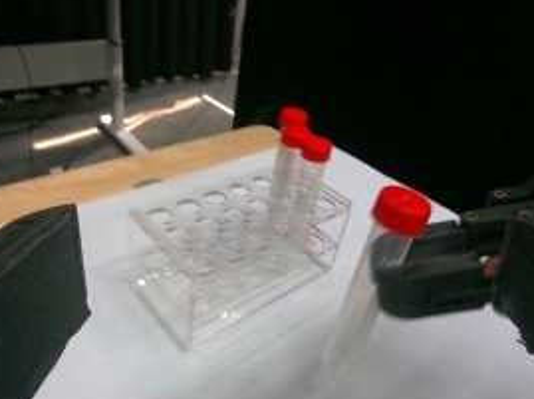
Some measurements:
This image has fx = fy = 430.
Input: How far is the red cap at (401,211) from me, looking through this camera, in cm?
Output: Roughly 15.9cm
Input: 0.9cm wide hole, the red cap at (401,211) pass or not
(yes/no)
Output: No
